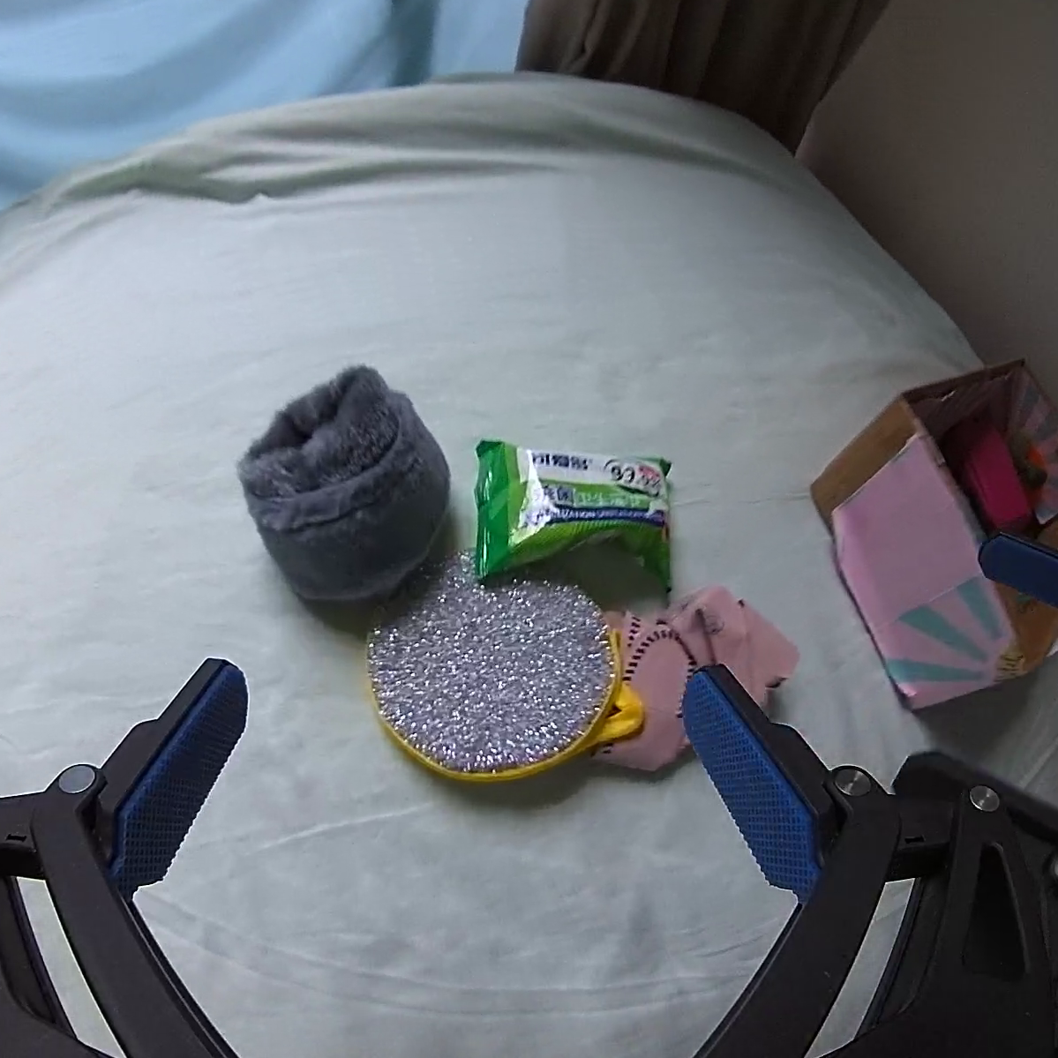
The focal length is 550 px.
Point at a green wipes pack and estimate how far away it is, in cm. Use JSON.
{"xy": [569, 505], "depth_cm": 22.9}
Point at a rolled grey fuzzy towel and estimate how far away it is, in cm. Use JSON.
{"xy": [344, 496], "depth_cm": 19.5}
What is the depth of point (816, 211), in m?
0.49
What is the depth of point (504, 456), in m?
0.25
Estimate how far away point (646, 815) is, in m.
0.21
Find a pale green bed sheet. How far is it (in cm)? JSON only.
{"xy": [115, 416], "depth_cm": 26.6}
